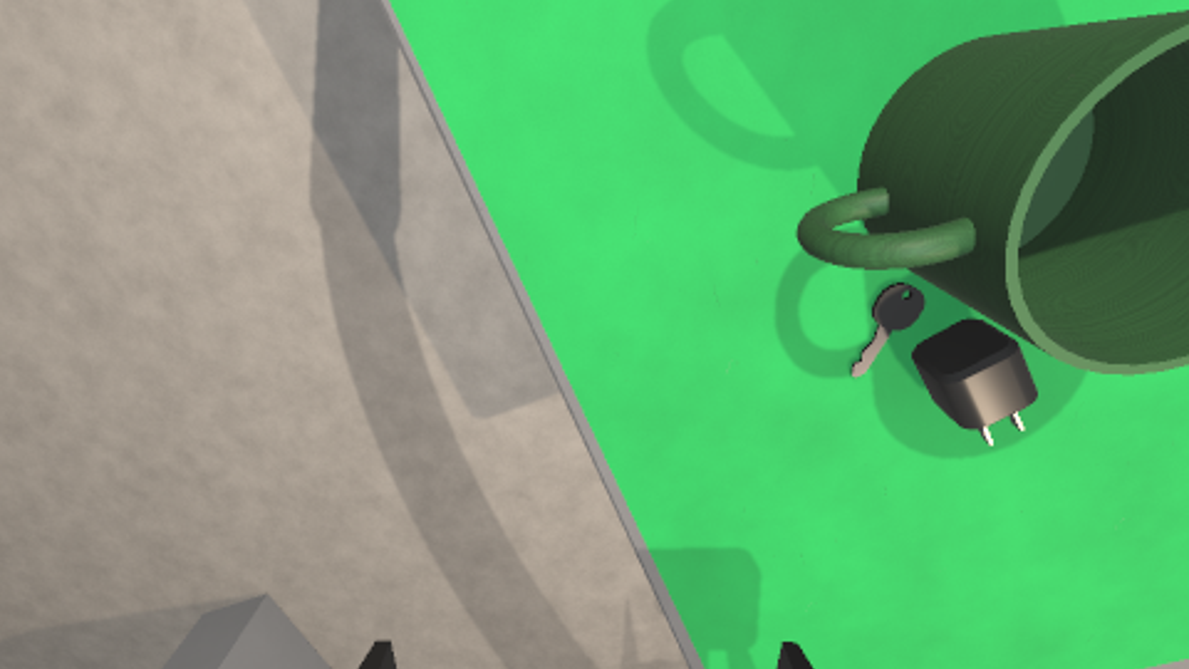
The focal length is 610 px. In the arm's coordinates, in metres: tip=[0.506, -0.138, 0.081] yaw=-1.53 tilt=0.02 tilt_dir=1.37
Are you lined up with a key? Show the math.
Key: at (890, 318)
Where the gripper would land: (593, 366)
Gap right in the image ≈ 0.126 m
Gap up in the image ≈ 0.025 m
Image right, in the arm's axes = (cos(yaw), sin(yaw)) = (cos(-1.53), sin(-1.53)) = (0.041, -0.999)
Image up, in the arm's axes = (-sin(yaw), cos(yaw)) = (0.999, 0.041)
Move = gap right × image right + gap up × image up = 0.126 × (0.041, -0.999) + 0.025 × (0.999, 0.041) = (0.030, -0.125) m
New position = tip + move = (0.506, -0.138) + (0.030, -0.125) = (0.536, -0.263) m
Length of the move = √(0.030² + (-0.125)²) = 0.129 m
Lined up (within 0.02 m)? 0.129 ≥ 0.02, so no
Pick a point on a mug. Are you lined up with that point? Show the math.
Mug: at (1093, 206)
Where the gripper would land: (593, 366)
Gap right in the image ≈ 0.183 m
Gap up in the image ≈ 0.074 m
Image right, in the arm's axes = (cos(yaw), sin(yaw)) = (cos(-1.53), sin(-1.53)) = (0.041, -0.999)
Image up, in the arm's axes = (-sin(yaw), cos(yaw)) = (0.999, 0.041)
Move = gap right × image right + gap up × image up = 0.183 × (0.041, -0.999) + 0.074 × (0.999, 0.041) = (0.081, -0.180) m
New position = tip + move = (0.506, -0.138) + (0.081, -0.180) = (0.587, -0.318) m
Length of the move = √(0.081² + (-0.180)²) = 0.197 m
Lined up (within 0.02 m)? 0.197 ≥ 0.02, so no
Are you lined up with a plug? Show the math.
Plug: at (974, 375)
Where the gripper would land: (593, 366)
Gap right in the image ≈ 0.147 m
Gap up in the image ≈ 0.014 m
Image right, in the arm's axes = (cos(yaw), sin(yaw)) = (cos(-1.53), sin(-1.53)) = (0.041, -0.999)
Image up, in the arm's axes = (-sin(yaw), cos(yaw)) = (0.999, 0.041)
Move = gap right × image right + gap up × image up = 0.147 × (0.041, -0.999) + 0.014 × (0.999, 0.041) = (0.020, -0.146) m
New position = tip + move = (0.506, -0.138) + (0.020, -0.146) = (0.526, -0.284) m
Length of the move = √(0.020² + (-0.146)²) = 0.147 m
Lined up (within 0.02 m)? 0.147 ≥ 0.02, so no
